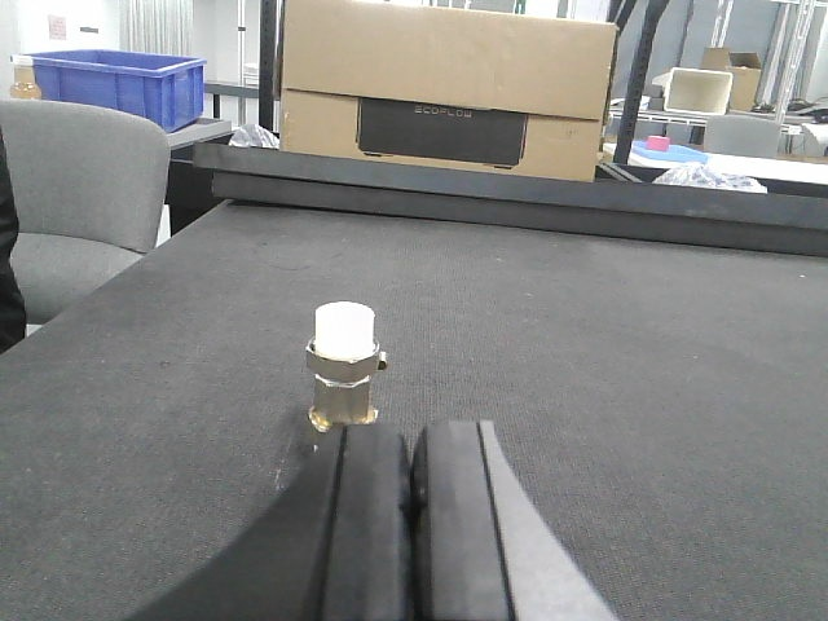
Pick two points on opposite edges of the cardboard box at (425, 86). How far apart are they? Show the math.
True span ≈ 43.9 cm
Opposite edges: (283, 73), (606, 103)
Span in pixels = √((606 - 283)² + (103 - 73)²) = 324 px
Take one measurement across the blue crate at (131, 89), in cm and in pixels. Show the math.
True span ≈ 38.6 cm
Opposite edges: (35, 80), (203, 96)
Span in pixels = √((203 - 35)² + (96 - 80)²) = 169 px
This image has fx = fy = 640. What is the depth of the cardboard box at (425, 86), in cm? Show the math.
Distance from the camera = focal length · true span / span in pixels = 640 · 43.9 / 324 = 86.7 cm
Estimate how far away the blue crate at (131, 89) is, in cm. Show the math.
Distance from the camera = focal length · true span / span in pixels = 640 · 38.6 / 169 = 146.2 cm
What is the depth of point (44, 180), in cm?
114.1
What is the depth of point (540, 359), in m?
0.523
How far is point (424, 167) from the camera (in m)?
0.868
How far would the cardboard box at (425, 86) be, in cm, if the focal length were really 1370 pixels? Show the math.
Distance from the camera = focal length · true span / span in pixels = 1370 · 43.9 / 324 = 185.6 cm
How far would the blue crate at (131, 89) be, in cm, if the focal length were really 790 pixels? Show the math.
Distance from the camera = focal length · true span / span in pixels = 790 · 38.6 / 169 = 180.4 cm
